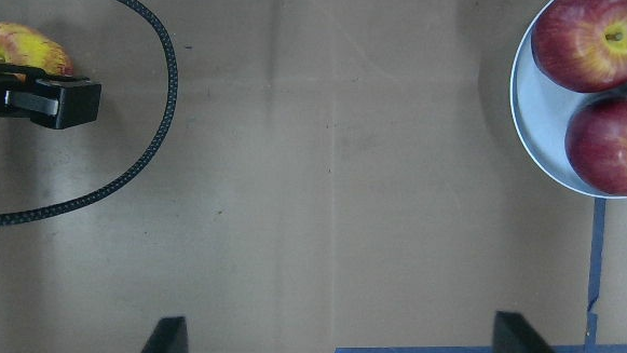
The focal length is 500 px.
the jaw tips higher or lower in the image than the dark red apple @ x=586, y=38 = Lower.
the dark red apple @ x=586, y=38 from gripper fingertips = 299 millimetres.
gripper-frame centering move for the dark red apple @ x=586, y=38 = 187 millimetres right and 114 millimetres up.
